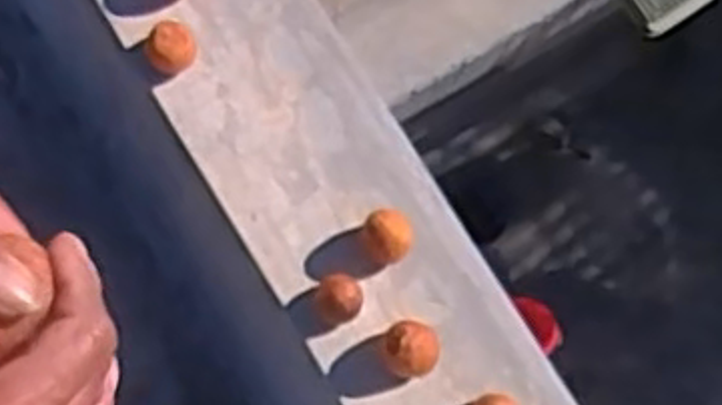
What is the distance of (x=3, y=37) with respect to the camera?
1.538m

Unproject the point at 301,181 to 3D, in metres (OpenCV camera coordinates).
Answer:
(-0.059, -0.021, 1.191)

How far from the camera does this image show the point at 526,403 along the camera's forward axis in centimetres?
115.1

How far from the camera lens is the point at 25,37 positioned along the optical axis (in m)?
1.524

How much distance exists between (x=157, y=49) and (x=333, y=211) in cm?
23.8

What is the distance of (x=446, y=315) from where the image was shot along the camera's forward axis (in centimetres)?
116.9

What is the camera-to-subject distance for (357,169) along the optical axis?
3.918 feet

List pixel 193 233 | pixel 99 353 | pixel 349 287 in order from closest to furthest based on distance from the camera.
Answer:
pixel 99 353
pixel 349 287
pixel 193 233

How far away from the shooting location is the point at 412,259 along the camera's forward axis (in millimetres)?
1171

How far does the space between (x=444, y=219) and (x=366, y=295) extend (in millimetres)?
110

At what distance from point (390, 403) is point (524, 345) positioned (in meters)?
0.142

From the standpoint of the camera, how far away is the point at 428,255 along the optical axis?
46.38 inches

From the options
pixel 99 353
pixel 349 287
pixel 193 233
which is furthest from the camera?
pixel 193 233

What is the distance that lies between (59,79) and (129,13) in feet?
1.135

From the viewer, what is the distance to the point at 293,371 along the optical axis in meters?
1.431

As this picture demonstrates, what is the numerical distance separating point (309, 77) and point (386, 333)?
27.6 cm

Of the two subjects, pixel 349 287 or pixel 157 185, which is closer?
pixel 349 287

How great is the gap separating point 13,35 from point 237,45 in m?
0.459

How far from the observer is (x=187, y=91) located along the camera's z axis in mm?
1195

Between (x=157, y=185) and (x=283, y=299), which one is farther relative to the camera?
(x=157, y=185)

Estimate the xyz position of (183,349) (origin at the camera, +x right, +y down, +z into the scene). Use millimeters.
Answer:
(-216, 180, 1442)

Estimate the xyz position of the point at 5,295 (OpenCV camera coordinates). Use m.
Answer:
(-0.131, 0.034, 0.429)

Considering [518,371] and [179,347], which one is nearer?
[518,371]
